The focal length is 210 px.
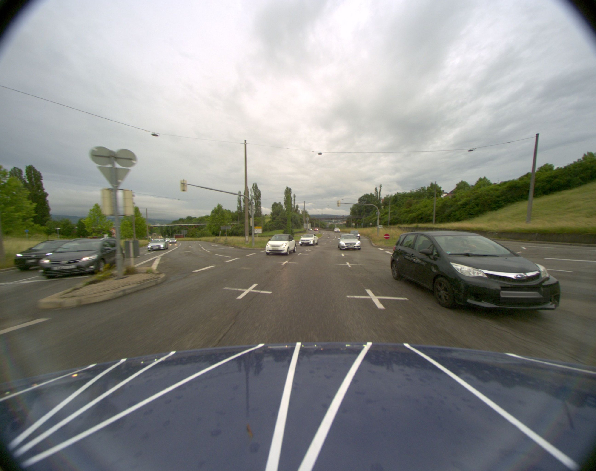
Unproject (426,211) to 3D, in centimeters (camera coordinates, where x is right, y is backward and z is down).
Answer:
(3550, -5821, -729)

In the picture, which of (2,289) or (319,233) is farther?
(319,233)

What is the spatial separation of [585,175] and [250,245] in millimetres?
48650

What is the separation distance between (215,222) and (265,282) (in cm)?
5859

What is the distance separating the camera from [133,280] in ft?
23.8

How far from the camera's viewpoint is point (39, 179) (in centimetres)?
7400

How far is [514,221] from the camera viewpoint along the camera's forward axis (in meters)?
28.5

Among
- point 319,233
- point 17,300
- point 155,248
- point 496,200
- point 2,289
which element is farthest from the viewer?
point 319,233

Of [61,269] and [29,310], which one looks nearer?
[29,310]

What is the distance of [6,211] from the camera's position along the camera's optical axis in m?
16.3

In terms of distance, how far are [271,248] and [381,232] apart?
79.8 feet

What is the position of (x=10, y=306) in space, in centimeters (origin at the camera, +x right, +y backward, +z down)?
(-752, -545, 178)

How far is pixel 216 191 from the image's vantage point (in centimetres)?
1905

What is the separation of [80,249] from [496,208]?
55.5m

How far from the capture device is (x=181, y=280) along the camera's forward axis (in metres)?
7.95

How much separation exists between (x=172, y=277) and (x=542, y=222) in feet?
121

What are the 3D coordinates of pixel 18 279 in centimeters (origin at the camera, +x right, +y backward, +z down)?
(-1292, -962, 189)

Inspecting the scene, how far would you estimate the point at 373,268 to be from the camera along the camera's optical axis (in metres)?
9.65

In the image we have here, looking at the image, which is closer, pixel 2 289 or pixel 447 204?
pixel 2 289

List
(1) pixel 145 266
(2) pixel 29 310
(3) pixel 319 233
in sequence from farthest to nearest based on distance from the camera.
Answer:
(3) pixel 319 233
(1) pixel 145 266
(2) pixel 29 310

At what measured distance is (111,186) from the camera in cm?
673

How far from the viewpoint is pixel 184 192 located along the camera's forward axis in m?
17.6

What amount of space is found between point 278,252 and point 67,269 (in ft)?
33.5
